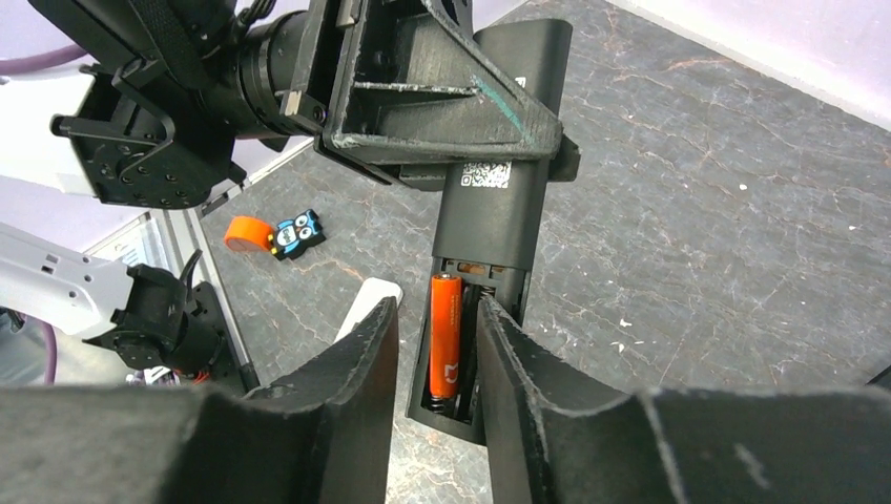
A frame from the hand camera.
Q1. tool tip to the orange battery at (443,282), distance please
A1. 8 millimeters

